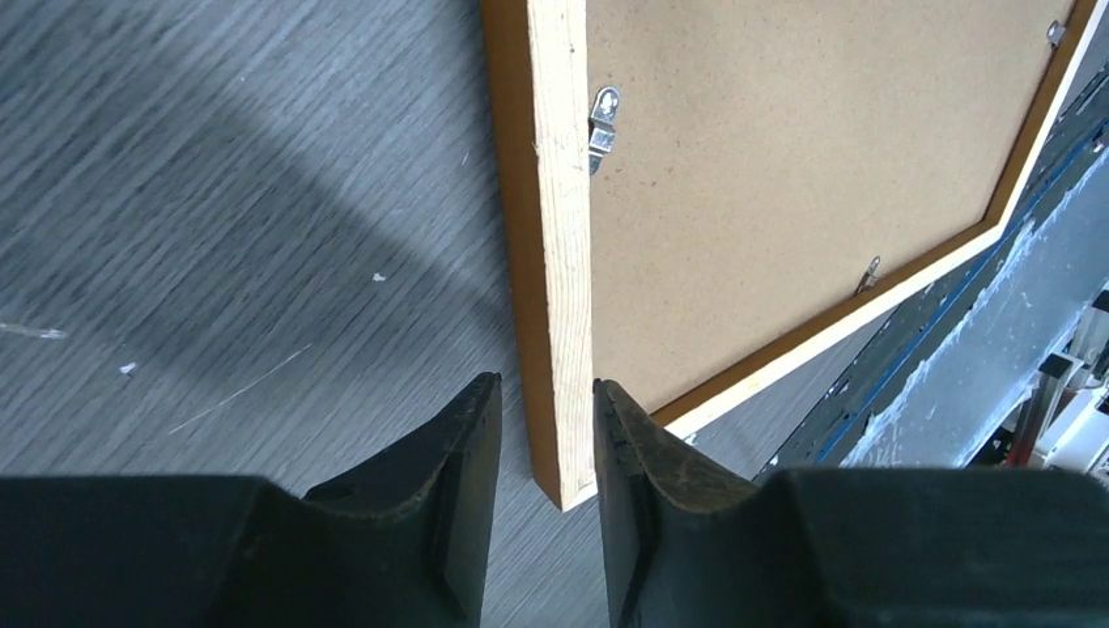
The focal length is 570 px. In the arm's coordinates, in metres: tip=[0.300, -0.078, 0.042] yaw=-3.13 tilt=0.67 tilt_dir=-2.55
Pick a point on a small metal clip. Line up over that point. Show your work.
Small metal clip: at (602, 117)
Spot straight below the gripper: (490, 334)
Offset right in the image ≈ 0.032 m
Offset up in the image ≈ 0.062 m
Image right, in the arm's axes = (cos(yaw), sin(yaw)) = (cos(-3.13), sin(-3.13)) = (-1.000, -0.012)
Image up, in the arm's axes = (-sin(yaw), cos(yaw)) = (0.012, -1.000)
Move = offset right × image right + offset up × image up = 0.032 × (-1.000, -0.012) + 0.062 × (0.012, -1.000) = (-0.031, -0.062) m
Goal = tip + move = (0.300, -0.078) + (-0.031, -0.062) = (0.269, -0.140) m
Distance to move = √((-0.031)² + (-0.062)²) = 0.069 m
Lined up to begin with (within 0.02 m)? 0.069 ≥ 0.02, so no
